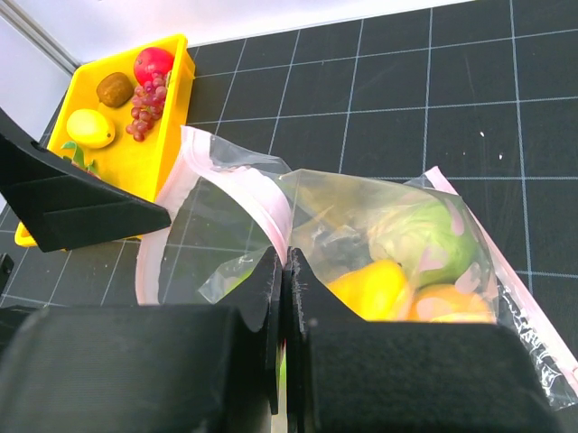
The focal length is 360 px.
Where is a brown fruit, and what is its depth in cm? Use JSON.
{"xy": [115, 89], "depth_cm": 64.7}
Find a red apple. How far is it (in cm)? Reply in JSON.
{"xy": [153, 59], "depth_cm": 58.9}
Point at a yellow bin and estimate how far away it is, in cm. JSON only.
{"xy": [137, 167], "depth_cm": 59.0}
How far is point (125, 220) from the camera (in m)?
0.213
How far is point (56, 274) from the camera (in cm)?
55.1
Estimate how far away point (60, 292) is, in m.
0.533
